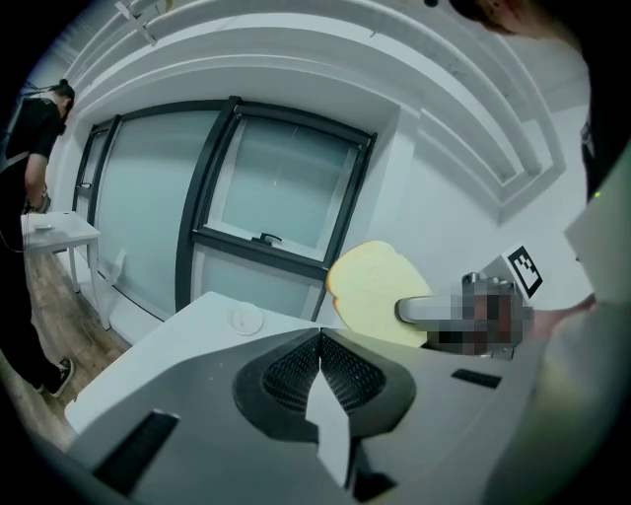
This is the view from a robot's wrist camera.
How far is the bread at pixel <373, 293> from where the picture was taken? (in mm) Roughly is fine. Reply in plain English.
Looks like 151 mm.
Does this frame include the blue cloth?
No
